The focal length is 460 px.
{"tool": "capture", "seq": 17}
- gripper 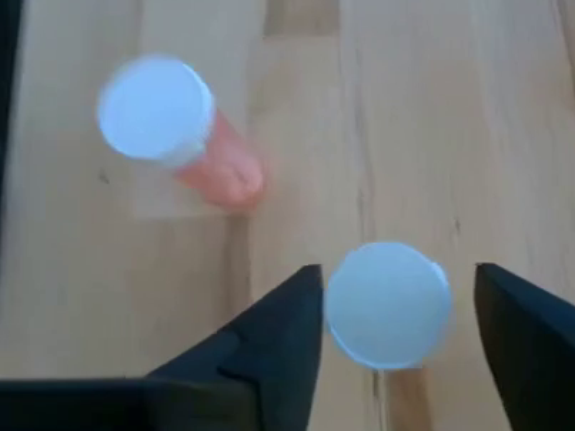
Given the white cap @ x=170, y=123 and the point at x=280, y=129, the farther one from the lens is the point at x=280, y=129.
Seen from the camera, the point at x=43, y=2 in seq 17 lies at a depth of 8.1 inches.
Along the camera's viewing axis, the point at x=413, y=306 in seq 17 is 3.8 inches out.
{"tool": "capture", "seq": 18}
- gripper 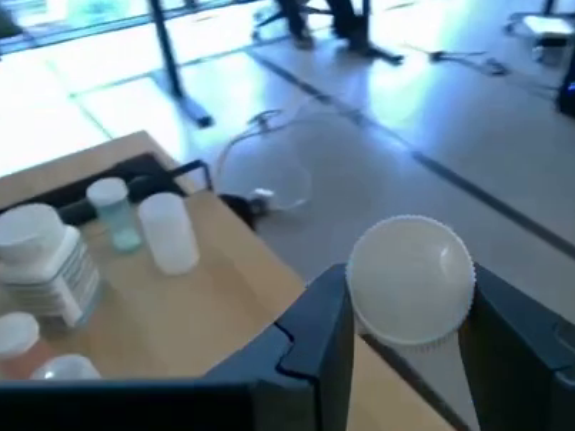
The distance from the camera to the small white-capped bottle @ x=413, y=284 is 3.4 inches.
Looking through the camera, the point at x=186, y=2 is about 128.1 inches away.
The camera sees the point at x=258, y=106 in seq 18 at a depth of 101.8 inches.
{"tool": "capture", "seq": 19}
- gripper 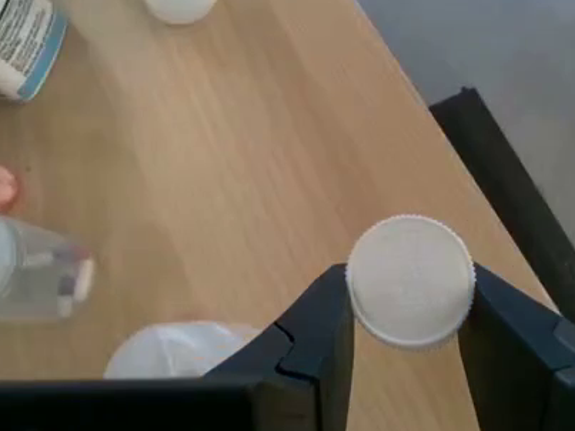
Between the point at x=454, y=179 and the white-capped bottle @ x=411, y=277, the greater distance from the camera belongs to the point at x=454, y=179.
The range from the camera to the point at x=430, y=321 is 3.3 inches.
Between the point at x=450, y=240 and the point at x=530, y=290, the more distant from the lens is the point at x=530, y=290.
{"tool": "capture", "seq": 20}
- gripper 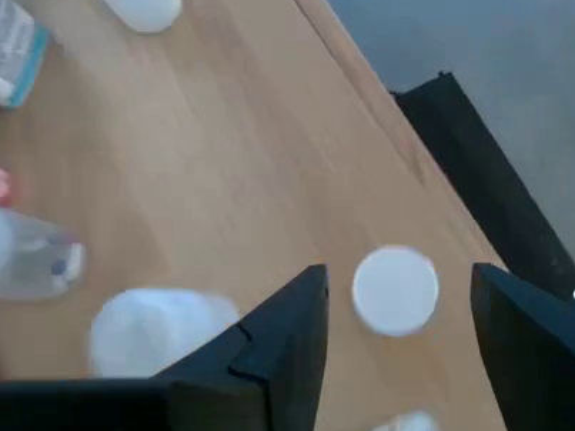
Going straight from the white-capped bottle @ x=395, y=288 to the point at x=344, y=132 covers 3.0 inches.
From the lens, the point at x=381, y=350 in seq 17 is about 3.7 inches away.
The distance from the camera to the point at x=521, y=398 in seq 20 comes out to 3.0 inches.
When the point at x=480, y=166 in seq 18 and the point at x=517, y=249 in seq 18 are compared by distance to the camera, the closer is the point at x=517, y=249 in seq 18.
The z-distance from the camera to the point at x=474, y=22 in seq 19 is 48.9 inches.
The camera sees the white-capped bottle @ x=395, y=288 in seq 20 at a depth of 7.5 inches.
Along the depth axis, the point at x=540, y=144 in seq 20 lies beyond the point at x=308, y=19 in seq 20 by 35.0 inches.
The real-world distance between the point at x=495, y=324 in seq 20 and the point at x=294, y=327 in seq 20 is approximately 1.6 inches.
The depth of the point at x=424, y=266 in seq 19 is 3.4 inches.
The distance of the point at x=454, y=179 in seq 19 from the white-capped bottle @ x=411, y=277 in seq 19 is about 4.0 inches.
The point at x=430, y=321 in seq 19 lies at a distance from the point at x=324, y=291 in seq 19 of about 0.8 inches.
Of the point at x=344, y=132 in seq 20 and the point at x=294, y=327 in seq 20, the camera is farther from the point at x=344, y=132 in seq 20.
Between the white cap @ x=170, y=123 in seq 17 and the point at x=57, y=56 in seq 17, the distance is 4.4 inches.
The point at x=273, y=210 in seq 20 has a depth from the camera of 8.4 inches.
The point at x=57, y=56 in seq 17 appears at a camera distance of 7.8 inches.
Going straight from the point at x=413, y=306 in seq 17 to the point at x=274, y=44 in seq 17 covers 4.8 inches.
